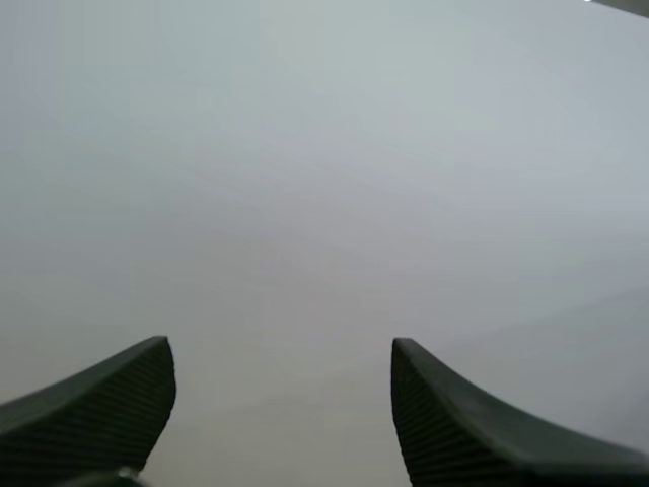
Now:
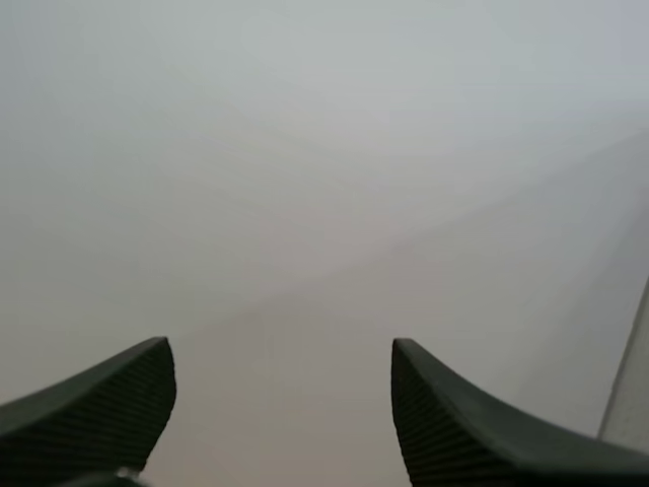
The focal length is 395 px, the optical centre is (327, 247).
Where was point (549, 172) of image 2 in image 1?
[600, 290]
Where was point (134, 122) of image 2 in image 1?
[155, 223]
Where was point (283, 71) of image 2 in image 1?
[304, 177]
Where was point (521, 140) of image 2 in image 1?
[570, 255]
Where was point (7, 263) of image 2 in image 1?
[48, 342]
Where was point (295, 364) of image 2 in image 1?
[310, 453]
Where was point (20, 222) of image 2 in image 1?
[57, 309]
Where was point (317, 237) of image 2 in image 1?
[335, 342]
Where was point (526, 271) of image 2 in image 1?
[562, 389]
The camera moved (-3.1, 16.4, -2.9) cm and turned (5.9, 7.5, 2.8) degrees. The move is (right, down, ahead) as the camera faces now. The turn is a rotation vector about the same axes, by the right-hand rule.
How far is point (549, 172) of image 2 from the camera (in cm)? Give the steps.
In image 1: (600, 290)
Lens distortion: small
Without the rotation = (600, 290) rotated by (-5.9, -7.5, -2.8) degrees = (535, 315)
Parallax in y = 315 - 172 = 143 px
Pixels from centre = 315 - 247 = 68 px
Depth = (focal length * move down - pixels from centre * move ahead) / parallax = (395 * 16.4 - 68 * (-2.9)) / 143 = (6478 - (-197.2)) / 143 = 6675.2 / 143 = 46.7 cm
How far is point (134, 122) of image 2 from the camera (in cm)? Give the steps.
In image 1: (155, 223)
Lens distortion: small
Without the rotation = (155, 223) rotated by (-5.9, -7.5, -2.8) degrees = (89, 274)
Parallax in y = 274 - 122 = 152 px
Pixels from centre = 274 - 247 = 27 px
Depth = (focal length * move down - pixels from centre * move ahead) / parallax = (395 * 16.4 - 27 * (-2.9)) / 152 = (6478 - (-78.3)) / 152 = 6556.3 / 152 = 43.1 cm
